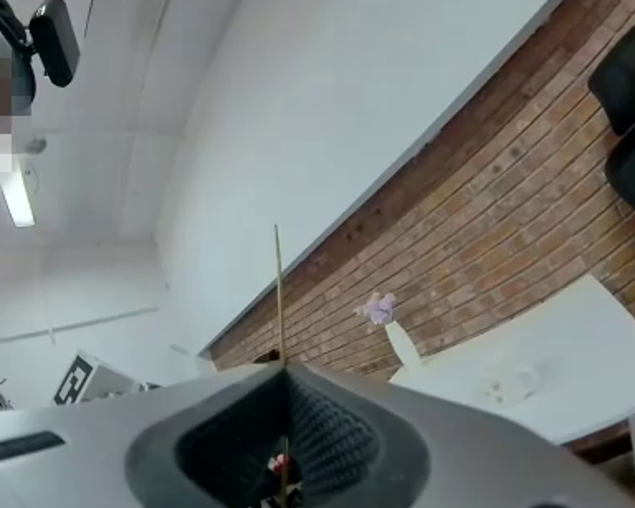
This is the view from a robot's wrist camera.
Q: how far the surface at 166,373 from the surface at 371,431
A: 2919 millimetres.
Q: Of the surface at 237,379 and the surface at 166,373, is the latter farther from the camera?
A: Yes.
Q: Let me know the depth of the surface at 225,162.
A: 1546 millimetres.
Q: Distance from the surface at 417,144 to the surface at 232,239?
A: 1247 millimetres.
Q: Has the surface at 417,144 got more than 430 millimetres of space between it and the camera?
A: Yes.
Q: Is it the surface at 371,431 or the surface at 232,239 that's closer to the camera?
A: The surface at 371,431.
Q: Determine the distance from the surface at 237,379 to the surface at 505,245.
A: 972 millimetres.
